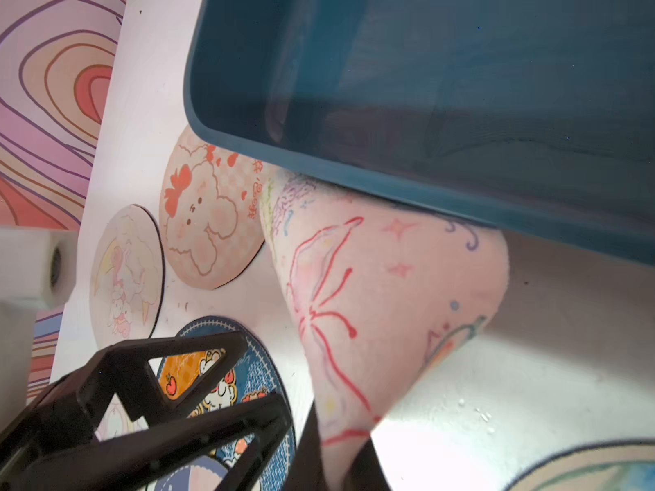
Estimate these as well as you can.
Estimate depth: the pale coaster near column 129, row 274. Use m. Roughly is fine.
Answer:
About 0.35 m
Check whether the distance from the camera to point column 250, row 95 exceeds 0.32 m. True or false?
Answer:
False
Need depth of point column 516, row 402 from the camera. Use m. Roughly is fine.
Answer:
About 0.13 m
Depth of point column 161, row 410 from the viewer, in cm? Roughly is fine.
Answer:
About 19 cm
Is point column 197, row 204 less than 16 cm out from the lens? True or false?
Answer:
False
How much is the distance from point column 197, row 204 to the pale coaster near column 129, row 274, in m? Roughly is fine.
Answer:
About 0.14 m
